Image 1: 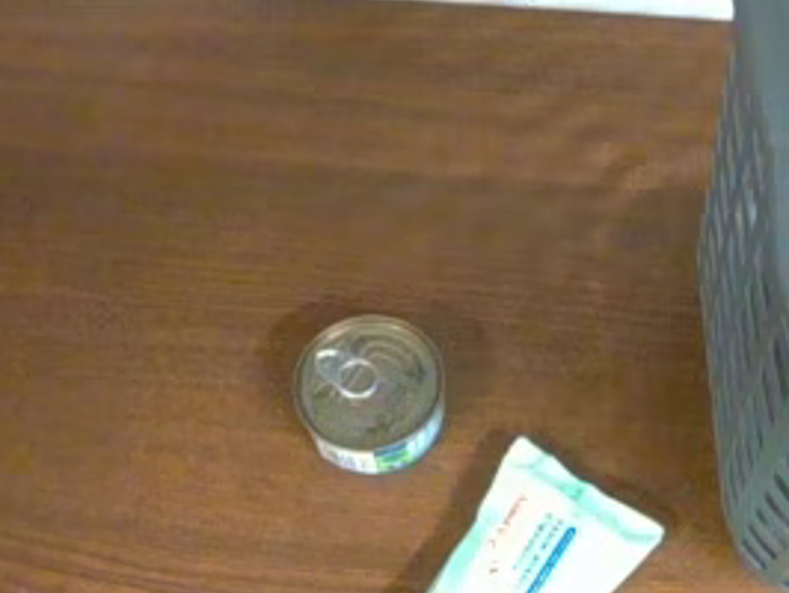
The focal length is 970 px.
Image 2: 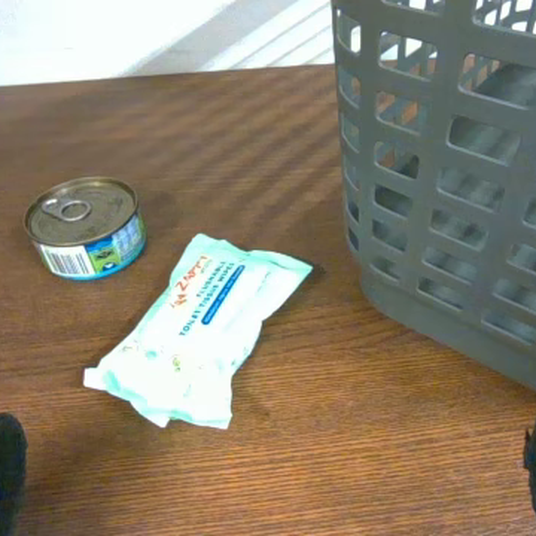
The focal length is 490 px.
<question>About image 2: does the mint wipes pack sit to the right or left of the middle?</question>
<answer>left</answer>
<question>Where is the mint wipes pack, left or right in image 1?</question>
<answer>right</answer>
